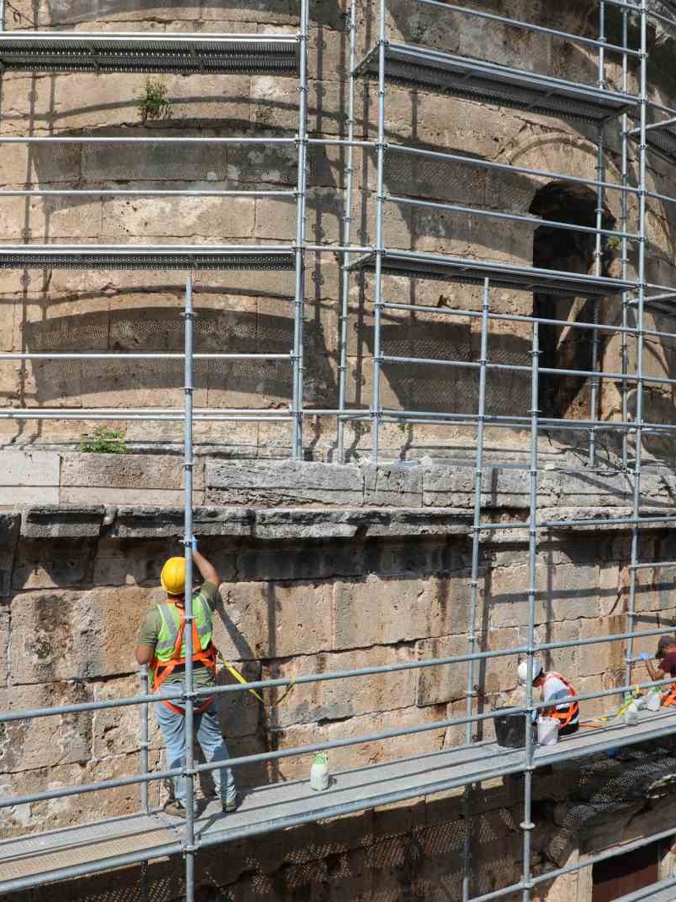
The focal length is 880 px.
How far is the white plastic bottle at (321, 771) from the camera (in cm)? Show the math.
Edges: (320, 752), (320, 791)
Physical size ~ 23.5 cm
Size in the image = 791 - 752 = 39 px
Depth = focal length * physical size / size in the image = 880 * 23.5 / 39 = 530.3 cm
